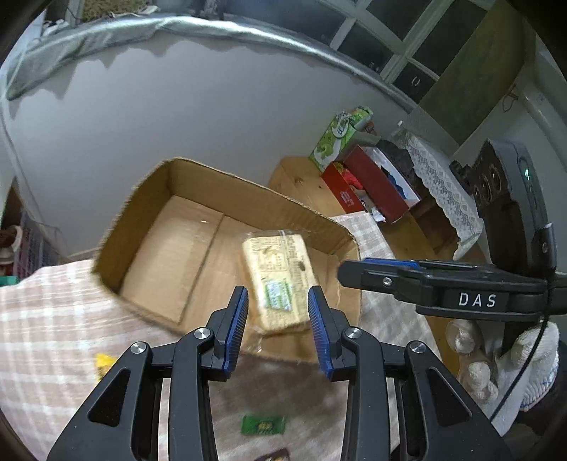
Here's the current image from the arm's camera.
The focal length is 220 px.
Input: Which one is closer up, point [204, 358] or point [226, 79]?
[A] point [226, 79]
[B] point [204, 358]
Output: B
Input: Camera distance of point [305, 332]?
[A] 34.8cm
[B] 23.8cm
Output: B
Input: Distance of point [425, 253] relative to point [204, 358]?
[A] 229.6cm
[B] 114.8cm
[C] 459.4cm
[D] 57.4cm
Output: B
